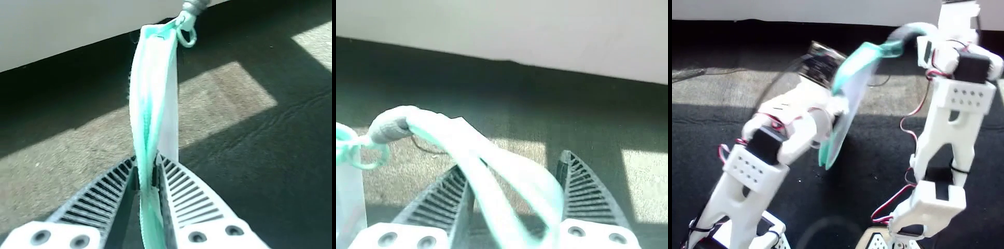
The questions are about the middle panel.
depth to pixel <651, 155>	16.7 in
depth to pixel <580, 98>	17.7 in
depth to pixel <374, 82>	15.5 in
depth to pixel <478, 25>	15.0 in
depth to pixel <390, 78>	15.8 in
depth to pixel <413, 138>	14.2 in
